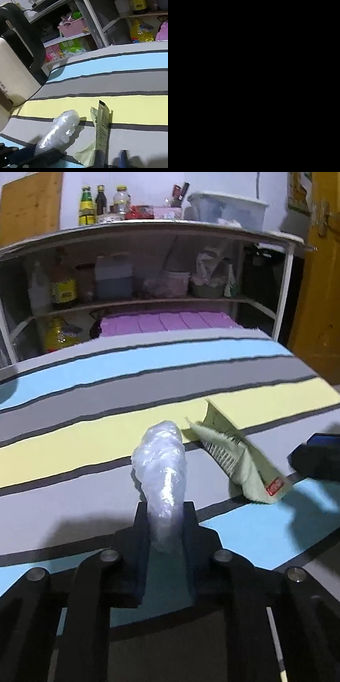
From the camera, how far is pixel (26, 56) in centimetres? 34.0
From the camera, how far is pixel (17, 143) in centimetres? 24.5
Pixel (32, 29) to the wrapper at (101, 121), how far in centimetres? 22.9
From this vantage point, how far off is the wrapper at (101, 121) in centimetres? 16.7
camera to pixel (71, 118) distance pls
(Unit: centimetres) 17.9
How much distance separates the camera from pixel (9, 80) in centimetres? 32.4
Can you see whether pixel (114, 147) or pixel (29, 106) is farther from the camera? pixel (29, 106)
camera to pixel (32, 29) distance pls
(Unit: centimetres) 28.4
